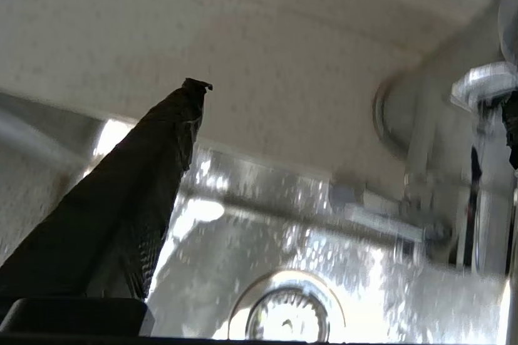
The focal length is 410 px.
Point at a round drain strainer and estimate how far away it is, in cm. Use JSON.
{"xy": [289, 313], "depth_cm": 38.9}
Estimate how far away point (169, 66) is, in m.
0.210
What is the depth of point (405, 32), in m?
0.236
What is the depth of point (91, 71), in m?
0.202
